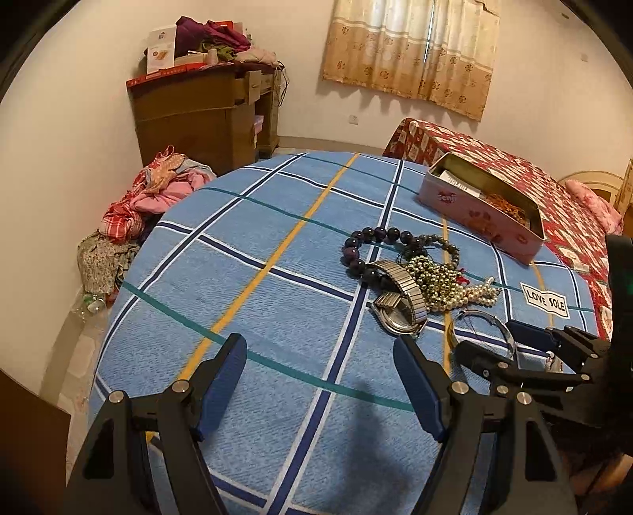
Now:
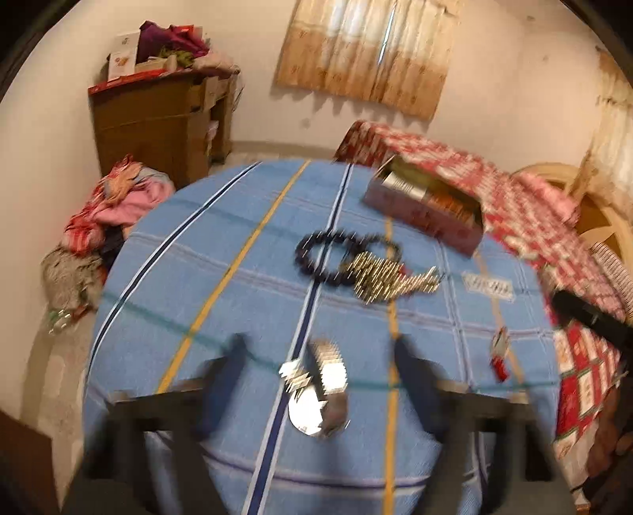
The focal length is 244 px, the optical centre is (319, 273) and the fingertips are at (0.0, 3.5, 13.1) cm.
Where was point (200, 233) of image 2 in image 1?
[234, 225]
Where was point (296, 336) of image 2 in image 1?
[338, 345]
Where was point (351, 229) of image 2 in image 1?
[405, 229]
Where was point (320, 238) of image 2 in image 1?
[370, 237]
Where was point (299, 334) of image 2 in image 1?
[341, 343]
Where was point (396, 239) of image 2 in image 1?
[452, 243]
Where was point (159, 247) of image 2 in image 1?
[187, 237]
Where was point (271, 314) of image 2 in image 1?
[310, 319]
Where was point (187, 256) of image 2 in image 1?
[218, 248]
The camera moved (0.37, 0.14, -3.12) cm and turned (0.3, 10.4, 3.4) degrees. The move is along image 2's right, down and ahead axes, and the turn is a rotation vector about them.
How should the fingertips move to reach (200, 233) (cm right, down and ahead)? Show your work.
In image 1: (234, 225)
Lens distortion: too large to triangulate
Estimated depth ≈ 24.3 cm
Right of the camera ≈ -13.0 cm
Down from the camera ≈ -4.3 cm
From the fingertips = (right, down, depth) − fingertips = (-13.0, -4.3, 24.3) − (0.0, 3.5, 13.1) = (-13.0, -7.8, 11.2) cm
Is that point where the fingertips would close? no
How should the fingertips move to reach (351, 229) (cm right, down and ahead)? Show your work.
In image 1: (405, 229)
Lens distortion: small
Without the rotation = (405, 229) rotated by (-0.3, -10.4, -3.4) degrees = (355, 229)
Shift in x = 355 − 351 = 4 px, too small to triangulate
Estimated depth ≈ 31.4 cm
Right of the camera ≈ 4.3 cm
Down from the camera ≈ -5.7 cm
From the fingertips = (right, down, depth) − fingertips = (4.3, -5.7, 31.4) − (0.0, 3.5, 13.1) = (4.3, -9.2, 18.3) cm
Is that point where the fingertips would close? no
